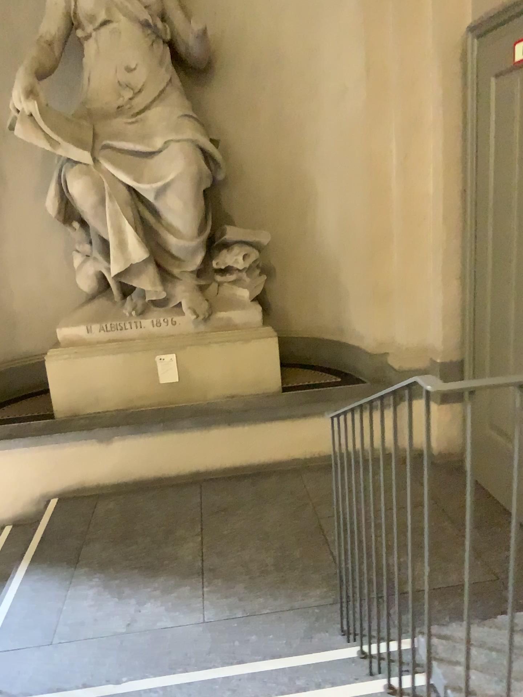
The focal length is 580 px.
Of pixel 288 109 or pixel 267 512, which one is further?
pixel 288 109

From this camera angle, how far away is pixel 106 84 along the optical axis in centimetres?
398

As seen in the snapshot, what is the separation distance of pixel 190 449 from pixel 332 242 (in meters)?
1.88

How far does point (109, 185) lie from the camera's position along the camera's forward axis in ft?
12.2

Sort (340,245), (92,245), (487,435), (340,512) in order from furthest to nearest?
(340,245), (92,245), (487,435), (340,512)

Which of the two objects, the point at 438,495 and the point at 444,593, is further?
the point at 438,495

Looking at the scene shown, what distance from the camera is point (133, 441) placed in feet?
12.9

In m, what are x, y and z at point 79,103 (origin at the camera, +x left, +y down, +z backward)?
(1.27, -1.68, -4.02)

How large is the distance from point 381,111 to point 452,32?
0.60 m

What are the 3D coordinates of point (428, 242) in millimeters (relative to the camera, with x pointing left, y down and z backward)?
(-1093, -690, -3846)

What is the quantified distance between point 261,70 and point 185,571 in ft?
12.1

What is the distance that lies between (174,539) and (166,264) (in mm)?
1832

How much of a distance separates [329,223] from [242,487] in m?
2.07

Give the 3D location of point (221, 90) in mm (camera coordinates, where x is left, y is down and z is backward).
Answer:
(353, -2163, -4895)

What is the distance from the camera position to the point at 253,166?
4.89m

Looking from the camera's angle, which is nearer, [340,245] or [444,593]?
[444,593]

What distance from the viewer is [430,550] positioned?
10.3 ft

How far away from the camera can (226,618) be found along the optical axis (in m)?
2.70

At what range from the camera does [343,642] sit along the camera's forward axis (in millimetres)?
2338

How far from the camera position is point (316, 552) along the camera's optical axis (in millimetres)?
3158

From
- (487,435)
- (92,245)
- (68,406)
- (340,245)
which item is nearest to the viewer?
(487,435)

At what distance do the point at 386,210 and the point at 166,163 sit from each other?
151 centimetres

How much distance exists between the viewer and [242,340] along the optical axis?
13.6 feet
